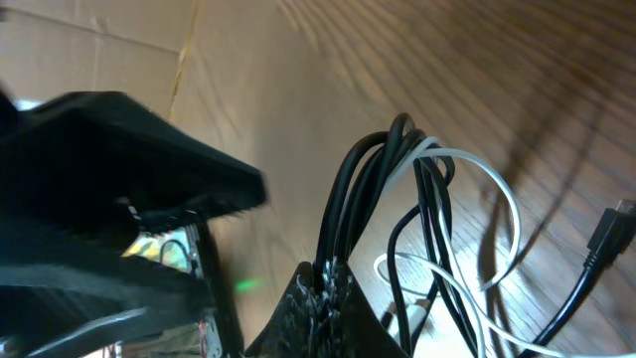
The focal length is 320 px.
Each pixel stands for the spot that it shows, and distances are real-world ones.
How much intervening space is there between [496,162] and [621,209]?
0.061 meters

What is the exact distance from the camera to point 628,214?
0.147 m

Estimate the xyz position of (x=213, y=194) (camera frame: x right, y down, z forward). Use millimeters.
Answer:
(-42, 7, 132)

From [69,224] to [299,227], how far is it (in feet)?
0.810

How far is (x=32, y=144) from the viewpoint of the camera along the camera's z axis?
0.371 feet

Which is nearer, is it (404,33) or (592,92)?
(592,92)

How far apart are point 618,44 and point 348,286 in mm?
180

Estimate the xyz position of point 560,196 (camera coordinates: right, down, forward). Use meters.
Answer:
(0.129, 0.010, 0.168)

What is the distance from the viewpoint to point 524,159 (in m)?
0.183

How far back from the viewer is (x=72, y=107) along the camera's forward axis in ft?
0.416

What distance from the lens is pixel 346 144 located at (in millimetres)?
302

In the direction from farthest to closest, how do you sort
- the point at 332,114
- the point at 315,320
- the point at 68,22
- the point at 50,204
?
the point at 68,22 → the point at 332,114 → the point at 50,204 → the point at 315,320

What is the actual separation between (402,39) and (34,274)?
10.33 inches

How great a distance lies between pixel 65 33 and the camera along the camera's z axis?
2.181ft

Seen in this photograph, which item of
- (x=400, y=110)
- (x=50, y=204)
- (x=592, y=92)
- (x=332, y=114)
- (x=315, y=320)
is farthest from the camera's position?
(x=332, y=114)

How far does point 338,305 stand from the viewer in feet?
0.223

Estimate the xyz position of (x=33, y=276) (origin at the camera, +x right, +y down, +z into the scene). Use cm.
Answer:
(-6.9, 2.4, 7.8)

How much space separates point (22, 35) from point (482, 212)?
2.862 feet

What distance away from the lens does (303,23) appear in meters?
0.372

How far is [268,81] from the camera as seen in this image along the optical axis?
43.4 cm

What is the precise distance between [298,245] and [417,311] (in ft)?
0.536

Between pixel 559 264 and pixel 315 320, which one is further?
pixel 559 264

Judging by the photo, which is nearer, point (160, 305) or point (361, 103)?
point (160, 305)
